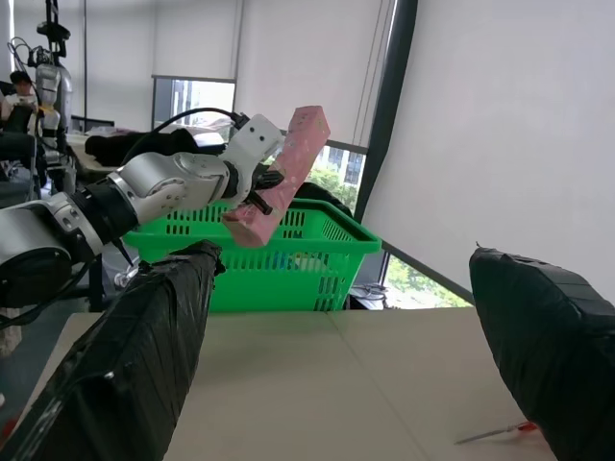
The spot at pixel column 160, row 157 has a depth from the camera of 37cm.
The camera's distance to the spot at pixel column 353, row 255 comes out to 61cm.
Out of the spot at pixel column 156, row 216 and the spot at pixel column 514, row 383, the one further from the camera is the spot at pixel column 156, row 216.
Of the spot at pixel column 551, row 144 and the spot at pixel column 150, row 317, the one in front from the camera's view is the spot at pixel column 150, row 317.
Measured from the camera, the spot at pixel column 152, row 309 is 7cm away.
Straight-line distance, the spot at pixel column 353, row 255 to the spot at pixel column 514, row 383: 54cm.
